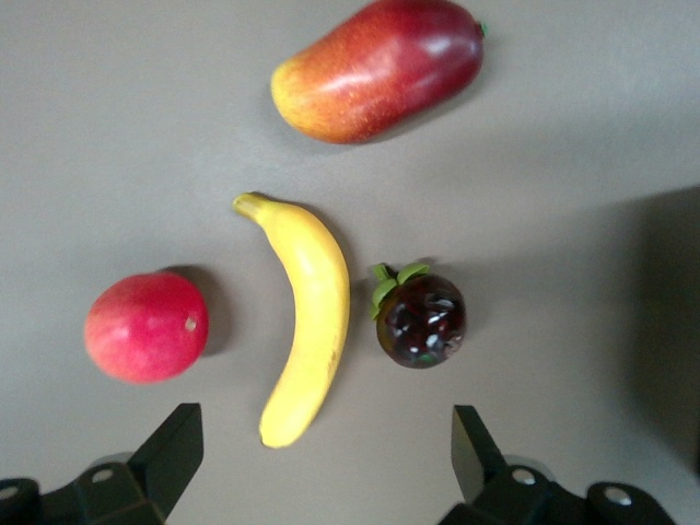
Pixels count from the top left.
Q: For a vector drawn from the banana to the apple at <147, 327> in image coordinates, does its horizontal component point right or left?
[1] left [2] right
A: 1
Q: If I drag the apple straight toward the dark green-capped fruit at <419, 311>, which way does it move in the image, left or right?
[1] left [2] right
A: 2
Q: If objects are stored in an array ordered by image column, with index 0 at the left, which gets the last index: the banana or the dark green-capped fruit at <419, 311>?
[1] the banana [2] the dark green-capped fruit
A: 2
